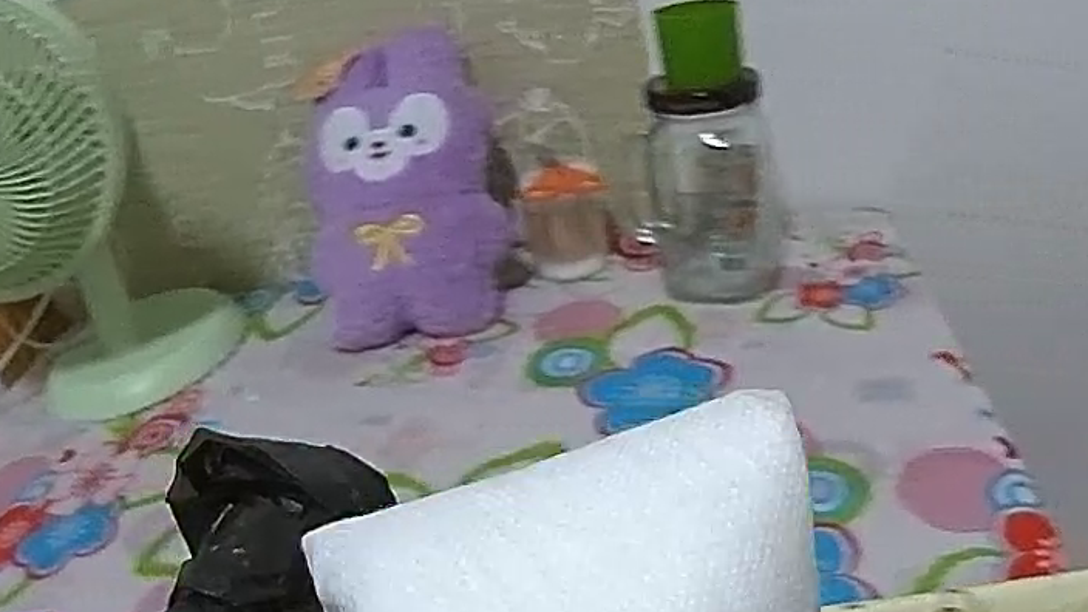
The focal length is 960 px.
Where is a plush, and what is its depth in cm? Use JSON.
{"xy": [408, 249], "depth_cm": 59.9}
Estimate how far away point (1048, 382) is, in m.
0.79
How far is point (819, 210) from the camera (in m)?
0.71
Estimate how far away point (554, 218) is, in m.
0.64
